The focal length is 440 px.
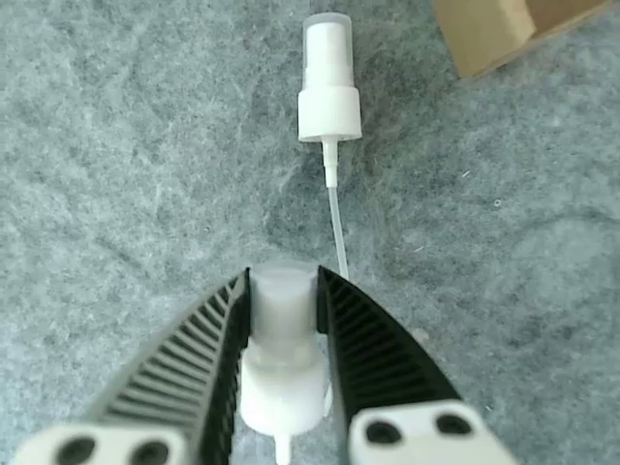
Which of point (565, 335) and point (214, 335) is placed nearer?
point (214, 335)

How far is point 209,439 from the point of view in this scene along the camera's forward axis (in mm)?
80

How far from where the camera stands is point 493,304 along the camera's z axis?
167 millimetres

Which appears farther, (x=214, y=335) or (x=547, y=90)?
(x=547, y=90)

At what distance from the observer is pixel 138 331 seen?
7.05 inches

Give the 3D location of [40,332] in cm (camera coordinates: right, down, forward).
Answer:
(-11.2, 4.0, 18.3)

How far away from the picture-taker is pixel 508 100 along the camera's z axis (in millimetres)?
154

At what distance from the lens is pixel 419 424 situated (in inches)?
2.91

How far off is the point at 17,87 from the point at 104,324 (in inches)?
3.83

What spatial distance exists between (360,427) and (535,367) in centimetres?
12.6

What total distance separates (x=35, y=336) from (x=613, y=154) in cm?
23.5

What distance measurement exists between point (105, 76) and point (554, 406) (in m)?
0.214

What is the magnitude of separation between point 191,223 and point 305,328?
6.9cm

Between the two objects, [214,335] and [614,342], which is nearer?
[214,335]

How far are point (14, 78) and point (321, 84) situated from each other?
118mm

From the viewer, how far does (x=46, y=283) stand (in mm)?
178

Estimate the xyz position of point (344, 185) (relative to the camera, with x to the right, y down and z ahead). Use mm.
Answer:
(13, -19, 163)

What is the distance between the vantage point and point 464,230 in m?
0.163

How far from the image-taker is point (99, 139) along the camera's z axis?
0.167 metres

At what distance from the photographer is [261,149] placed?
163mm

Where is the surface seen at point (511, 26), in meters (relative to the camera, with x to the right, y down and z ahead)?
(0.052, -0.054, 0.113)
